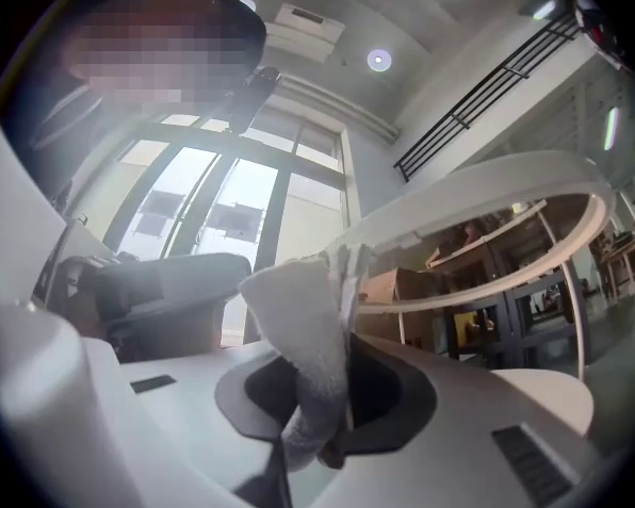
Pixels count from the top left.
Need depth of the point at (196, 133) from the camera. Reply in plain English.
By my estimate, the point at (196, 133) is 172 centimetres from the camera.
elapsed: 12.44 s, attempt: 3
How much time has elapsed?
12.44 s
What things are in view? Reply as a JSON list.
["cloth", "windows", "railing", "ceiling lights", "white curved table", "cardboard box", "person"]
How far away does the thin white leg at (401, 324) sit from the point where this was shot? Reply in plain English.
The thin white leg at (401, 324) lies at roughly 50 centimetres from the camera.
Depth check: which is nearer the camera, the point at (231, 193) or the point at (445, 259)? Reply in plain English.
Of the point at (231, 193) and the point at (445, 259), nearest the camera position is the point at (445, 259).
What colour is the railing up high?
The railing is black.
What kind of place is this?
Indoor room with large windows
